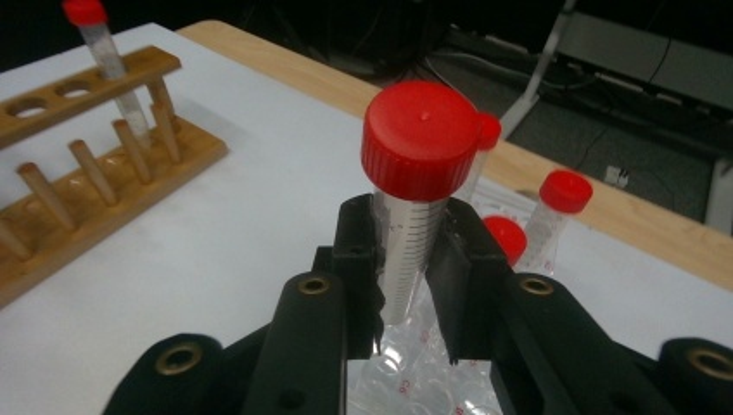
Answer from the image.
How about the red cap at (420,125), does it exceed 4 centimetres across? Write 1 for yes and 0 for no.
0
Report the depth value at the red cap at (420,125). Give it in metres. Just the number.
0.054
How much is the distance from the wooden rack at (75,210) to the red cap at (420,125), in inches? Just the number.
12.5
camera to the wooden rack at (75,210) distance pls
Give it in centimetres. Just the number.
27.7
